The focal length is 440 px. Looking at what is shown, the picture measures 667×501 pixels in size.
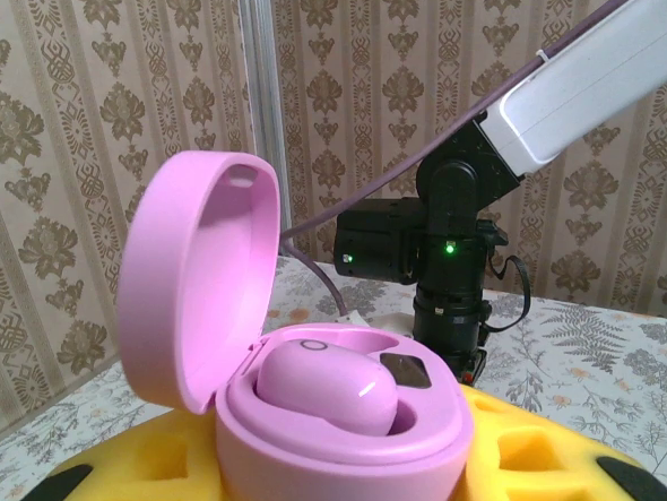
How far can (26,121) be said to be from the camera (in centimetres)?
47.0

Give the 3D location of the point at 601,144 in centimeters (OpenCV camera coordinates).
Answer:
(36.7, -14.5, 59.7)

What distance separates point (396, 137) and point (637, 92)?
1.547 ft

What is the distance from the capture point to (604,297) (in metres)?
0.670

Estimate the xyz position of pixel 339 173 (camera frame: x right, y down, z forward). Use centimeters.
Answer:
(1.1, -14.0, 80.2)

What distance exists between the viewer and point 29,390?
19.96 inches

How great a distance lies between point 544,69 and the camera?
0.956 ft

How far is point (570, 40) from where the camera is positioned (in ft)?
0.932

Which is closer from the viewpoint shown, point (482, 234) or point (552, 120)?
point (552, 120)

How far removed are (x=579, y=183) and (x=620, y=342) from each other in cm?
22.7

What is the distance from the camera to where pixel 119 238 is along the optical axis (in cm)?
59.2

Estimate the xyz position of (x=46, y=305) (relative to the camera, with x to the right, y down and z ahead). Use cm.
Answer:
(-33.7, 6.5, 51.4)

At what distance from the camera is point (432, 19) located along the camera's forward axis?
63.9 centimetres

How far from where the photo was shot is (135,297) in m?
0.060

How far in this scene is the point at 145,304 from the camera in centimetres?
6.0

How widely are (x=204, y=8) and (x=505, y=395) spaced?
67.7cm

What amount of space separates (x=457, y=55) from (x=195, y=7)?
39.5cm

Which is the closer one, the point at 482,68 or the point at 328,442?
the point at 328,442

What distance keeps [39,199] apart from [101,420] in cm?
25.4

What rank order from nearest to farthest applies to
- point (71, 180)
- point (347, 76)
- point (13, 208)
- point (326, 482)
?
point (326, 482) < point (13, 208) < point (71, 180) < point (347, 76)

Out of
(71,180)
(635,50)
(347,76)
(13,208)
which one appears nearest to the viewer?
(635,50)

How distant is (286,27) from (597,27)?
58.3 cm

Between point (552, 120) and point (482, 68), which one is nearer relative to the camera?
point (552, 120)
